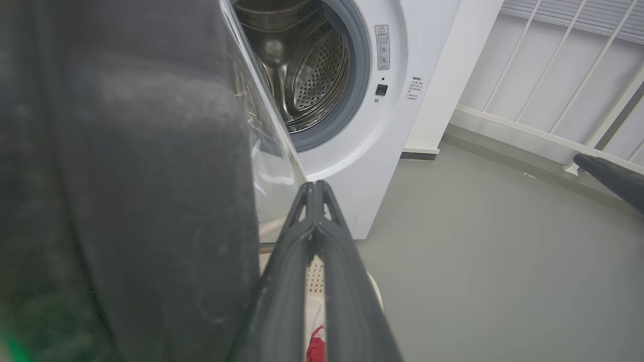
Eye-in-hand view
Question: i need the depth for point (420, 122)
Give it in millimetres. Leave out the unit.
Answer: 1284

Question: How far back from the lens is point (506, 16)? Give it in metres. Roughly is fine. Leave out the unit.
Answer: 1.42

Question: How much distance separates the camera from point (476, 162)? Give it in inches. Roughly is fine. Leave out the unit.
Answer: 60

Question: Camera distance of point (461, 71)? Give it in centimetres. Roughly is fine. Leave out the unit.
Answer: 118

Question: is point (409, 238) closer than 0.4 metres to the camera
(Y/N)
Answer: N

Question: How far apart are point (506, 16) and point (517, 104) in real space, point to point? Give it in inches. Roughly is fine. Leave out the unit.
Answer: 21

